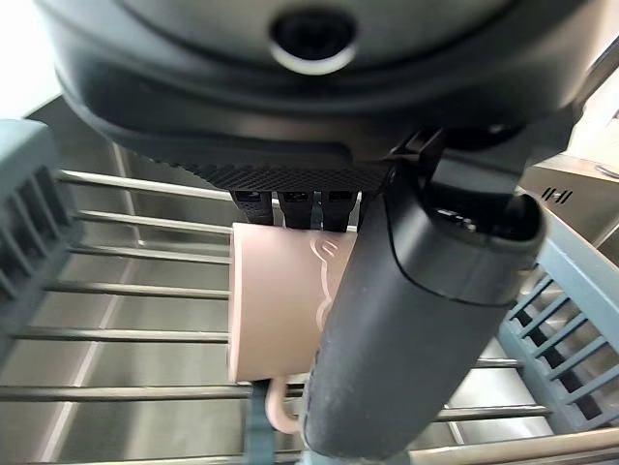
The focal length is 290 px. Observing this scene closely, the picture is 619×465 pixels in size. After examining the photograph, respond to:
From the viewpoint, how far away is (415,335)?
69mm

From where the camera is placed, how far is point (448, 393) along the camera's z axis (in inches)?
3.15

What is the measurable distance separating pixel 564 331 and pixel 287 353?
0.215 metres

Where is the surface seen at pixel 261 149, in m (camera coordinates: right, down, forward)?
(-0.013, -0.020, 0.062)

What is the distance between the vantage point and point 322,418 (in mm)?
95

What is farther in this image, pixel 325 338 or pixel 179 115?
pixel 325 338

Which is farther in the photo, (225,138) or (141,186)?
(141,186)

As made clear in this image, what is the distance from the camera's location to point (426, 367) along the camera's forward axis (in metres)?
0.075

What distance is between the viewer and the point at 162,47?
0.045 meters

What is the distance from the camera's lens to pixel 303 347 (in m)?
0.111

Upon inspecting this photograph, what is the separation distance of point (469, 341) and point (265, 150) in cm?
6.3

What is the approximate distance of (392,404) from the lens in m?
0.083

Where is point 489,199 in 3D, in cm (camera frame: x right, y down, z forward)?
(3.4, -0.9, 6.1)

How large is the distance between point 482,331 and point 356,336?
0.030m

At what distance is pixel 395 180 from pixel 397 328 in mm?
35

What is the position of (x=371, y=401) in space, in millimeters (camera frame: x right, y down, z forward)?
(14, 45, 85)

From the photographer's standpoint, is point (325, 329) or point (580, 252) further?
point (580, 252)

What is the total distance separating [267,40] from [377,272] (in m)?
0.049

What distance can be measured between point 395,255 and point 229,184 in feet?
0.191

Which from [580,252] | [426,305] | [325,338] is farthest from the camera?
[580,252]

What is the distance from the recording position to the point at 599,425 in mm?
189

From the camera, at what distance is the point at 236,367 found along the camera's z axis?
112 mm

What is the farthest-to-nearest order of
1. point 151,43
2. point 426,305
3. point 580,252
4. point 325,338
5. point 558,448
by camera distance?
point 580,252, point 558,448, point 325,338, point 426,305, point 151,43
